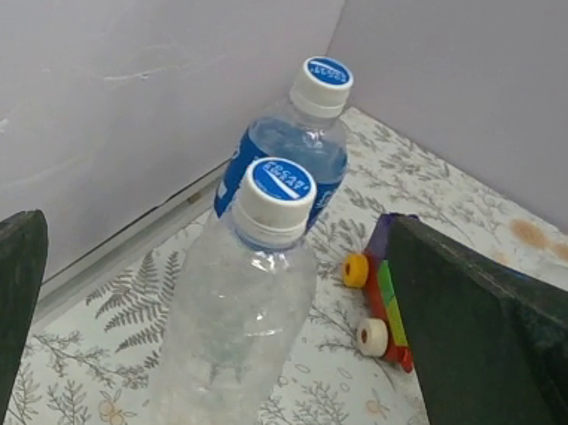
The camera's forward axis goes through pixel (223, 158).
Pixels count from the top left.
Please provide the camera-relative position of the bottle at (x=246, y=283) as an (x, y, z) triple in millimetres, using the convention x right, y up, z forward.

[11, -60, 282]

